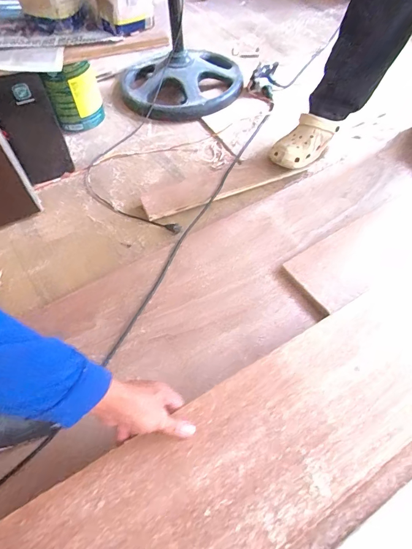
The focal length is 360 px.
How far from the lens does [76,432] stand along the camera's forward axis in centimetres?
59.1

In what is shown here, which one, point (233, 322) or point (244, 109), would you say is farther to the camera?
point (244, 109)

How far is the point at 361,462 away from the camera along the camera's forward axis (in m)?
0.500

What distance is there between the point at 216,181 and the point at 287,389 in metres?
0.574

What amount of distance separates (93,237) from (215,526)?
25.49 inches

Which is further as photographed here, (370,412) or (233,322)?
(233,322)

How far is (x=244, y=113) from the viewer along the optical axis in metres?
1.066

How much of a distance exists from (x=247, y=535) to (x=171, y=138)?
3.135ft

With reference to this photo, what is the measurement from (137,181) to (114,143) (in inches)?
7.80

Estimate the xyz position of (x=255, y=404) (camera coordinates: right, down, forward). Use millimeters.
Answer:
(76, 197, 539)

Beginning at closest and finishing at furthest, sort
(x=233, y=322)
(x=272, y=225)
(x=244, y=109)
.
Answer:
(x=233, y=322) < (x=272, y=225) < (x=244, y=109)

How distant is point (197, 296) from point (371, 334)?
333 mm

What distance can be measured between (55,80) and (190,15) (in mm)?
877

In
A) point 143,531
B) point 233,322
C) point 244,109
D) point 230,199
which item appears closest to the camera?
point 143,531

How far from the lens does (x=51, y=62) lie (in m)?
0.690

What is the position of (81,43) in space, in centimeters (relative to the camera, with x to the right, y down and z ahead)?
(-25.9, -48.2, 73.9)

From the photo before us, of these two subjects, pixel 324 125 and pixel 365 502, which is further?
pixel 324 125

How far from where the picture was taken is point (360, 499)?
1.584 feet

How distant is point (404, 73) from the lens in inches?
44.28

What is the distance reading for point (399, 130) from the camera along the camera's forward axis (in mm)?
1058

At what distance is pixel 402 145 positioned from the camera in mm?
933

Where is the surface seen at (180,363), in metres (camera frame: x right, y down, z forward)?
(-0.047, 0.163, 0.652)

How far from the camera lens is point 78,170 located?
38.32 inches
